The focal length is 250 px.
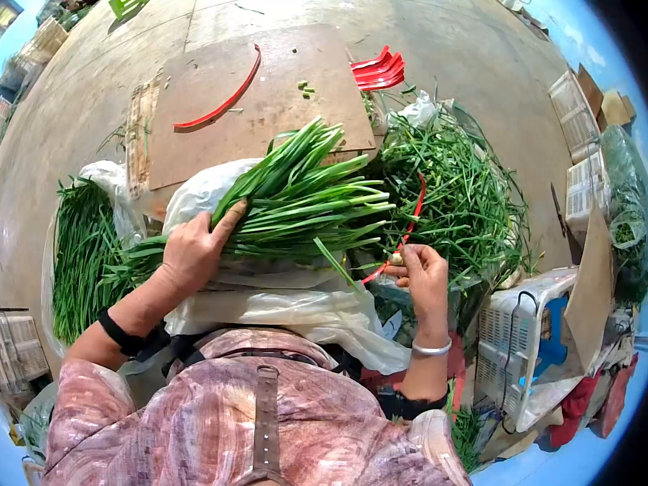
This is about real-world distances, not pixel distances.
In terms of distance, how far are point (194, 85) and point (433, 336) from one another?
675 mm

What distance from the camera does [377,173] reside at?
580 millimetres

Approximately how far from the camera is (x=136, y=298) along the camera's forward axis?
24.5 cm

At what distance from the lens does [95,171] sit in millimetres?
458

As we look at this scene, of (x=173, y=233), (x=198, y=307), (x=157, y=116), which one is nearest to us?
(x=173, y=233)

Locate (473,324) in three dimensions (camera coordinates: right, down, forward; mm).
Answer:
(574, 299, 780)

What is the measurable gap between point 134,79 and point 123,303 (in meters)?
1.367

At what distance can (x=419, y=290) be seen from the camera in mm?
315

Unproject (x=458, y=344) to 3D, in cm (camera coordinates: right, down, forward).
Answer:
(50.1, 36.0, 75.0)

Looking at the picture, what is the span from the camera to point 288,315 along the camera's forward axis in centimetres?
34.3

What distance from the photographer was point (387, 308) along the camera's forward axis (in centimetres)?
78.4

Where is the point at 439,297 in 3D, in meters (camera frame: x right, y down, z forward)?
(0.158, 0.071, 0.306)

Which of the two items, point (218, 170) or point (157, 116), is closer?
point (218, 170)

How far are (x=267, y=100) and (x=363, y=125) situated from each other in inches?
7.71

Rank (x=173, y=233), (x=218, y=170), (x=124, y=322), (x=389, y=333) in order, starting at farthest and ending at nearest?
(x=389, y=333) > (x=218, y=170) > (x=173, y=233) > (x=124, y=322)

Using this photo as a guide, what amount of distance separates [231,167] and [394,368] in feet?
1.488

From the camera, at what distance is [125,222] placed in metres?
0.503

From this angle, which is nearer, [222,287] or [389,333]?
[222,287]

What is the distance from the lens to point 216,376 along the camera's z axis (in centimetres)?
20.5

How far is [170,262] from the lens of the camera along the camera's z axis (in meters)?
0.280

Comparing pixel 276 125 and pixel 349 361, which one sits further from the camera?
pixel 276 125

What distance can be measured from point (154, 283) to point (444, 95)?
48.73 inches

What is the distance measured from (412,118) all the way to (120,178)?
0.815m
